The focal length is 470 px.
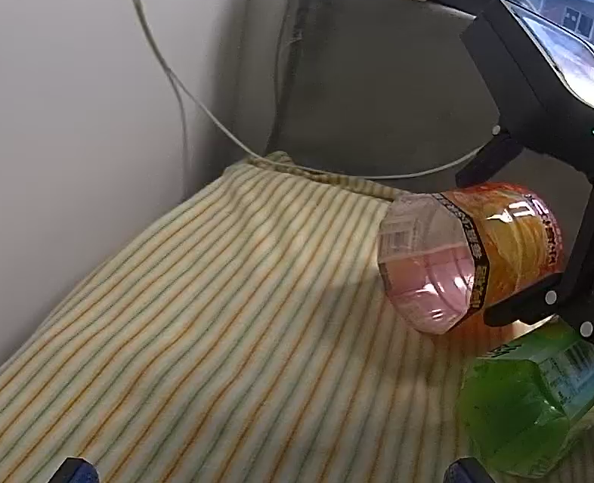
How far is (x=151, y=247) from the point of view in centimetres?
28.4

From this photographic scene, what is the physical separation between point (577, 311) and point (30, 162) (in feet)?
0.967

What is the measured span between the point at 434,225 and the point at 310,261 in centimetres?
8.8

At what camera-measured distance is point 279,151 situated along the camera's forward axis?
0.478m

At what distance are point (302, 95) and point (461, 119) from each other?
0.504 feet

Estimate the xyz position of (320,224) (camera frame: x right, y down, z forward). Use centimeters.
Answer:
(1.7, -1.3, 34.8)

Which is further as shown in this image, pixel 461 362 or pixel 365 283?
pixel 365 283

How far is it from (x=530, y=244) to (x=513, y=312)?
41mm

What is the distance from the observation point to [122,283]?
251mm

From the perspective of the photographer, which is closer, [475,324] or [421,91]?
[475,324]

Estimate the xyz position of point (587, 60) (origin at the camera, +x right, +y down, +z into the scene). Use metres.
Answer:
(0.126, -0.086, 0.165)

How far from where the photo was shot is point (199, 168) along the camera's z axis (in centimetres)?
45.5

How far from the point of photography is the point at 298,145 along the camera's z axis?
47.1cm

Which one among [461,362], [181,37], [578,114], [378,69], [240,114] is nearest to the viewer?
[578,114]

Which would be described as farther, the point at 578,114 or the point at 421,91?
the point at 421,91

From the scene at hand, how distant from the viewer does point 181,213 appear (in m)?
0.322

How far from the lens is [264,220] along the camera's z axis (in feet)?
1.104

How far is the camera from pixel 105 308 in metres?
0.230

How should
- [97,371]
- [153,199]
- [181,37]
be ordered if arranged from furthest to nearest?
[153,199] → [181,37] → [97,371]

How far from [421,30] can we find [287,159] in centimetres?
18.4

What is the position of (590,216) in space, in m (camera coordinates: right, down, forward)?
(0.140, -0.019, 0.192)

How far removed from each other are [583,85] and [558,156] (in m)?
0.031

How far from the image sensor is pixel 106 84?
0.278 metres
